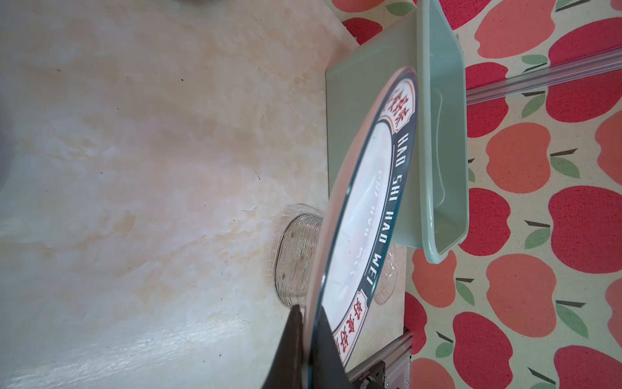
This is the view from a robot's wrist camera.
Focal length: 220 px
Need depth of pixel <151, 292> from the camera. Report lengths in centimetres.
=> 22.9 centimetres
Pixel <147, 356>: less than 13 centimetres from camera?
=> no
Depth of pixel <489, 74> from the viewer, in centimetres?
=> 62.6 centimetres
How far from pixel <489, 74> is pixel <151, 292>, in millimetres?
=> 899 millimetres
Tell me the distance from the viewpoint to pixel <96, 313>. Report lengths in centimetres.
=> 20.0 centimetres
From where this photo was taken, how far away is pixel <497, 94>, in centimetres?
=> 65.2 centimetres
